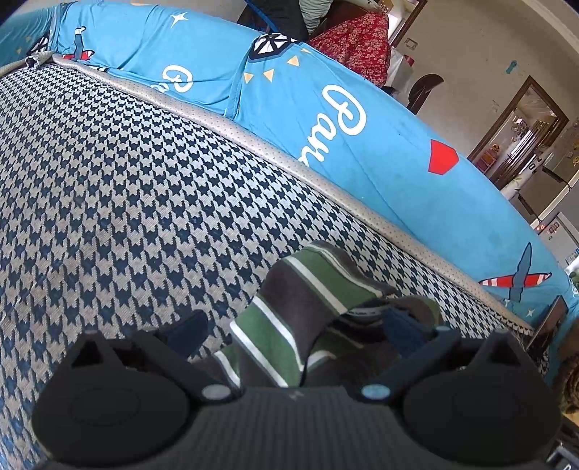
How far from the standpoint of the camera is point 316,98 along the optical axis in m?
0.360

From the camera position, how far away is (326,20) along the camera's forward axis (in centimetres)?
99.2

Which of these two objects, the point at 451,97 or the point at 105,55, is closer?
the point at 105,55

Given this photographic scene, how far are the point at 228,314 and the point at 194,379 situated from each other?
0.163m

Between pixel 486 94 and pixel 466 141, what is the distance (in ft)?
2.564

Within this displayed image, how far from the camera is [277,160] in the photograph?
1.254 ft

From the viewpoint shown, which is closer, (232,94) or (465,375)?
(465,375)

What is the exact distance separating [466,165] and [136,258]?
479mm

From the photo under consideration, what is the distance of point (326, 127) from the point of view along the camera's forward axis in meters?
0.378

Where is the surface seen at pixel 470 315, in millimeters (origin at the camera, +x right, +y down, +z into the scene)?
(290, 110, 371)

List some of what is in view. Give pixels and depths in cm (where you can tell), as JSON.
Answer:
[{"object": "blue printed sheet", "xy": [325, 119], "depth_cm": 37.2}, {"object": "doorway", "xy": [521, 130]}, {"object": "houndstooth mattress", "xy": [126, 181], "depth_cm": 25.5}]

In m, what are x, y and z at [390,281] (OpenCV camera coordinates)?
(0.123, 0.042, 0.334)

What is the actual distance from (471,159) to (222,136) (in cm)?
387.6

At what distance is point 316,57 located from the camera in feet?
1.132

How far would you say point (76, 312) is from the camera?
15.8 cm

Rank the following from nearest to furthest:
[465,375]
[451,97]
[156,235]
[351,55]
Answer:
1. [465,375]
2. [156,235]
3. [351,55]
4. [451,97]

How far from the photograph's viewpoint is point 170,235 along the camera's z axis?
24.5cm

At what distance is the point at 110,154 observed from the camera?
0.264m
